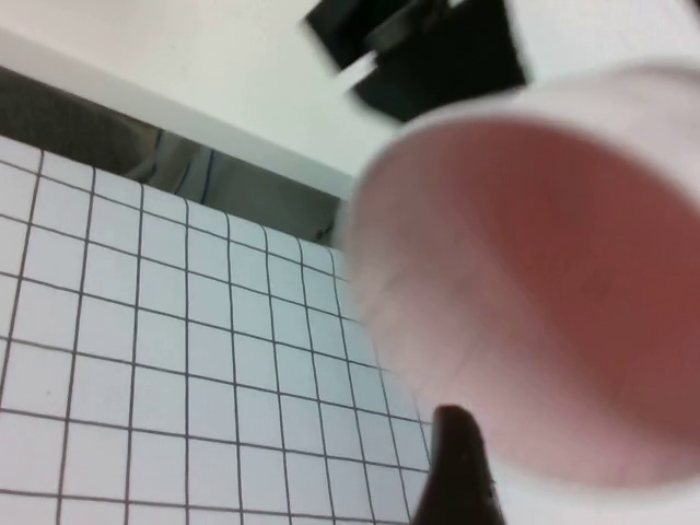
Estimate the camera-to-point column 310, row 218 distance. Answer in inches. 29.9
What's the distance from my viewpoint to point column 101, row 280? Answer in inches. 19.5
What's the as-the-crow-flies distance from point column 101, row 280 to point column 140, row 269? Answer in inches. 1.5
